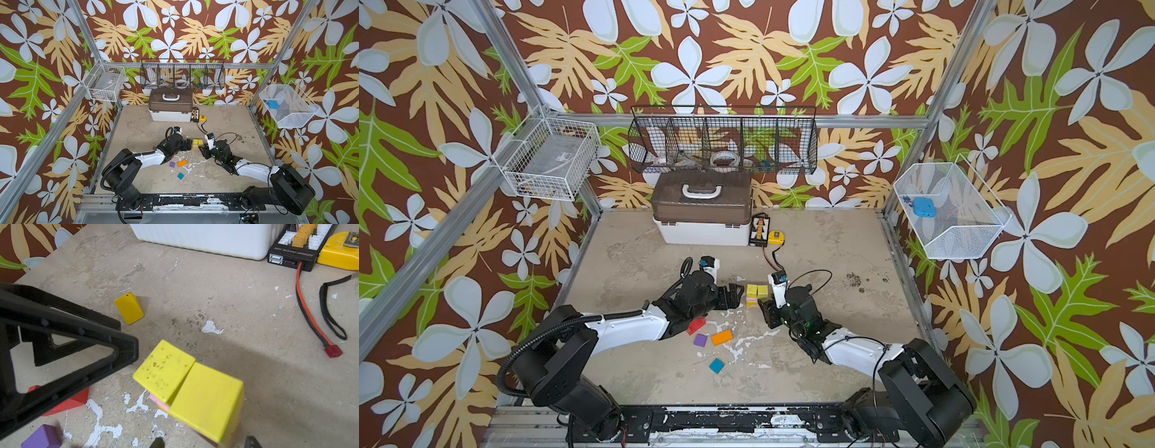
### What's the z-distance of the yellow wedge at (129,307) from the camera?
11.7 inches

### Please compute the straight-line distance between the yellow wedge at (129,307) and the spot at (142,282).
3.1 inches

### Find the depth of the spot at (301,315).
8.2 inches

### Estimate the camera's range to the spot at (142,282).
14.0 inches

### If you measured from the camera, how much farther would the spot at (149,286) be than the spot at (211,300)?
2.8 inches

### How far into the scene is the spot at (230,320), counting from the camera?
9.5 inches

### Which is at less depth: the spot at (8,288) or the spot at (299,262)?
the spot at (8,288)

